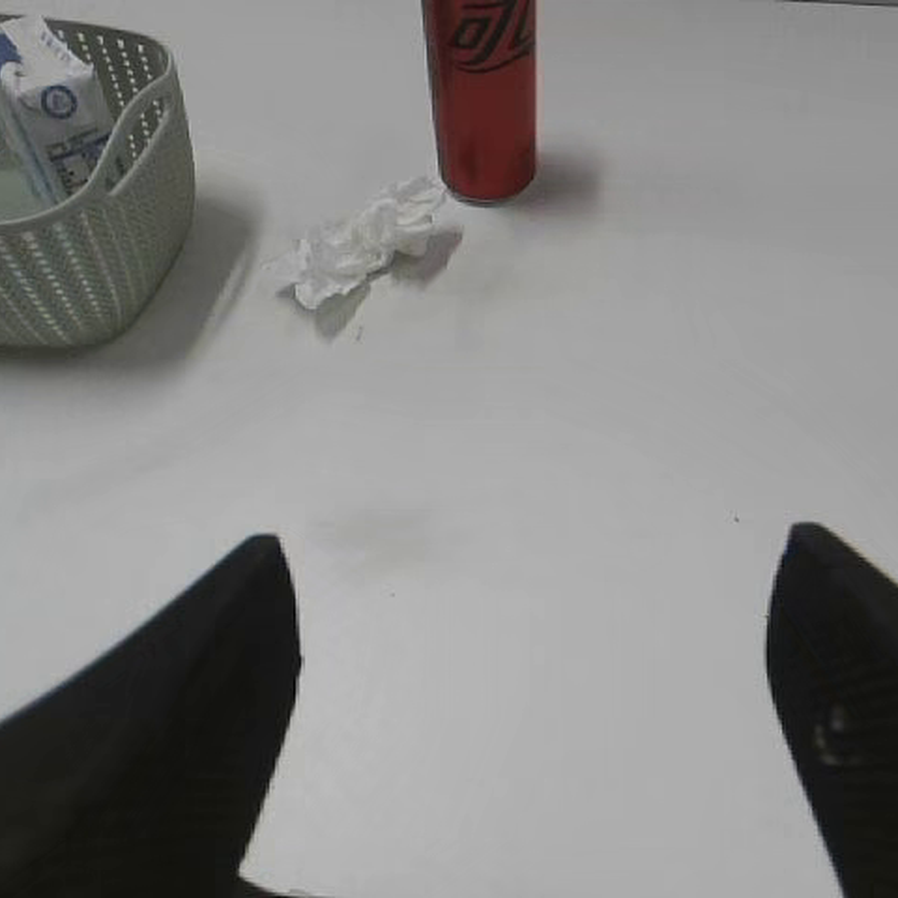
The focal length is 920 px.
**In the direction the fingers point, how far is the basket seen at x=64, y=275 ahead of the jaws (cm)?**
28.5 centimetres

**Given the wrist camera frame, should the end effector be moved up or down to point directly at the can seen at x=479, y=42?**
up

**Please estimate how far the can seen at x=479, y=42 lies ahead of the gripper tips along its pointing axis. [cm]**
36.7 centimetres

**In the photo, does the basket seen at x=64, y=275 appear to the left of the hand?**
yes

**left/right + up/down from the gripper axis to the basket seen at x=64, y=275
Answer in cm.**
left: 19.5 centimetres, then down: 3.5 centimetres

